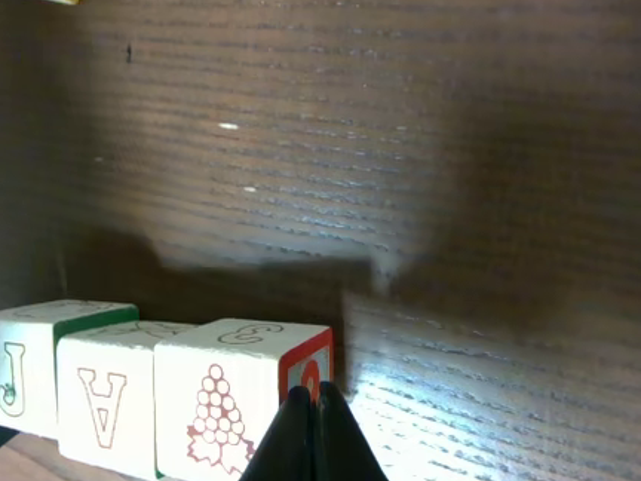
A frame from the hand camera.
(1) the spot at pixel [165, 15] vs the grape block located at [220, 408], which is further away
Solution: The spot at pixel [165, 15].
(2) Estimate, in the real 3D scene, the distance from the grape block located at [220, 408] to the spot at pixel [477, 291].
Solution: 63 mm.
(3) What is the distance between the camera and the spot at pixel [632, 355]?
Solution: 105 mm.
(4) How much distance lies between the spot at pixel [491, 267] and the spot at pixel [610, 229], point to point?
Solution: 25 mm.
(5) Camera distance of the spot at pixel [610, 229]?
Solution: 105 mm.
